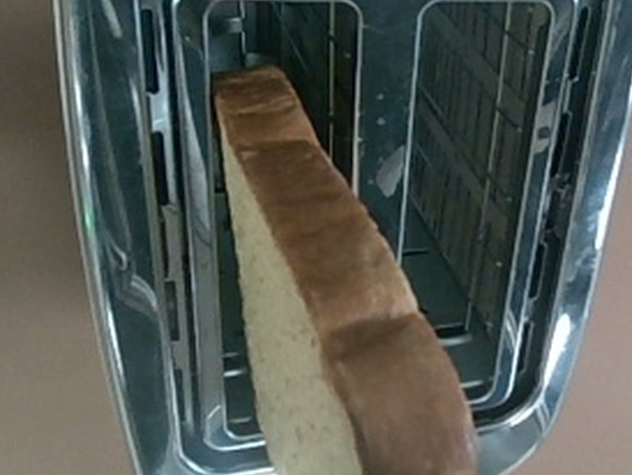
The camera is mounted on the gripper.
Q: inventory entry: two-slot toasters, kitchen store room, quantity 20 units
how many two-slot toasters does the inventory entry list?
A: the entry lists 20 units.
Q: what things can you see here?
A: there's a slice of bread and a shiny metal toaster with two slots.
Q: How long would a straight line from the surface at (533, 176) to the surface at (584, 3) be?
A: about 5.6 cm
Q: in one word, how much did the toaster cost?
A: unknown
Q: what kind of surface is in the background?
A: a plain brownish surface
